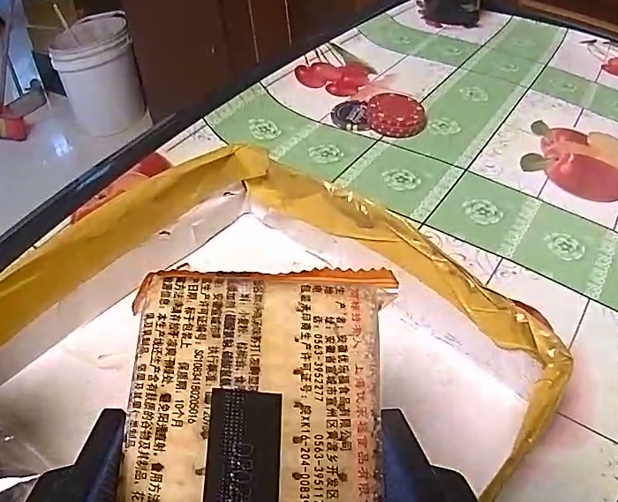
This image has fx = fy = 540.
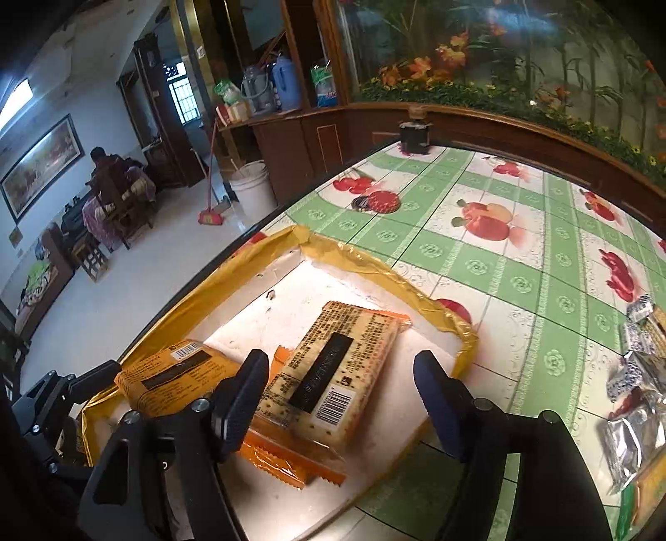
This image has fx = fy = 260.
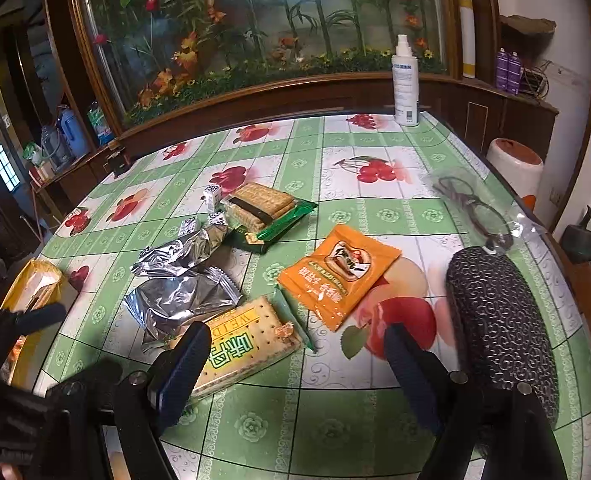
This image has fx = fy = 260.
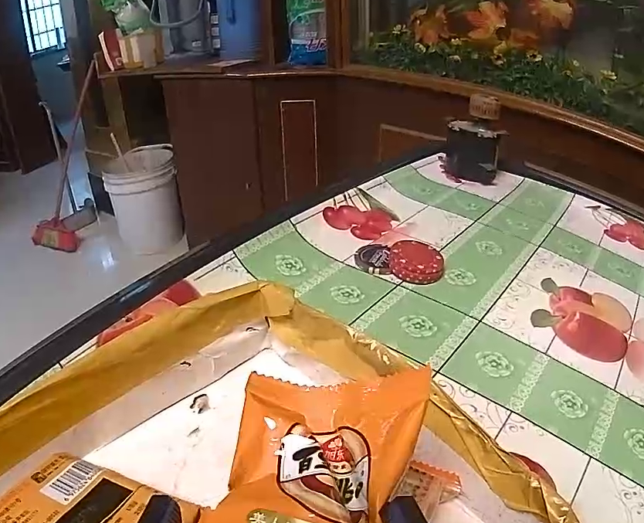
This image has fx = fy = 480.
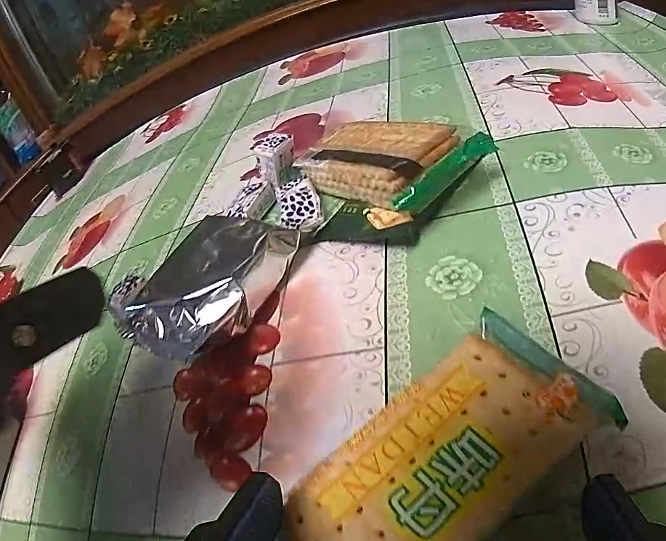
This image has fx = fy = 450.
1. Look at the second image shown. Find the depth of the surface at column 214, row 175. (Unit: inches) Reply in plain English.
Depth: 82.9 in.
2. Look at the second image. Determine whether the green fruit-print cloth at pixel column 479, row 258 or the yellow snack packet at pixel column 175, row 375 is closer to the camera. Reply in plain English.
That's the yellow snack packet.
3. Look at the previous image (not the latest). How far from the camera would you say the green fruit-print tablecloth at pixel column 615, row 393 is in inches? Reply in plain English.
I'd estimate 9.2 in.
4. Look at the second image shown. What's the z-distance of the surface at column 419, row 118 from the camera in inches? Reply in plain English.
Close to 15.1 in.
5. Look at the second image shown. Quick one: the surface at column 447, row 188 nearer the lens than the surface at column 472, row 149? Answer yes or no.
Yes
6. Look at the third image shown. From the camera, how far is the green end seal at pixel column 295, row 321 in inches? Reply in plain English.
The green end seal at pixel column 295, row 321 sits about 6.7 in away.
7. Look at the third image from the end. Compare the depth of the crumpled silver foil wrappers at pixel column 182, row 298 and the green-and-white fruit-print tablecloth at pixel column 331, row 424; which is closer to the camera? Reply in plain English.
The green-and-white fruit-print tablecloth is the nearer one.
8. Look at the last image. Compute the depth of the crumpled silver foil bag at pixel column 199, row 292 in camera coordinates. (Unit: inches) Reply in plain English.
It's 7.1 in away.
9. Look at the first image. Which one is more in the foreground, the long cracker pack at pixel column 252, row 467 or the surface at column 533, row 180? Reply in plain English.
The nearer one is the long cracker pack at pixel column 252, row 467.
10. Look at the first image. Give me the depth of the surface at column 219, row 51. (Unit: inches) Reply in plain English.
I'd say 56.4 in.
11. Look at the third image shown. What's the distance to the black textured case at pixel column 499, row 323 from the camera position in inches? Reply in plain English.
4.2 in.
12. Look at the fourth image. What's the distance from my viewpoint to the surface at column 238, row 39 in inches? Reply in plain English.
Approximately 55.7 in.
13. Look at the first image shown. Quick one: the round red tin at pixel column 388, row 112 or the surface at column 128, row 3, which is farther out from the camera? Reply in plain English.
The surface at column 128, row 3 is further away.
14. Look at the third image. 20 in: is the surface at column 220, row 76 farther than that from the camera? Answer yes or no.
Yes
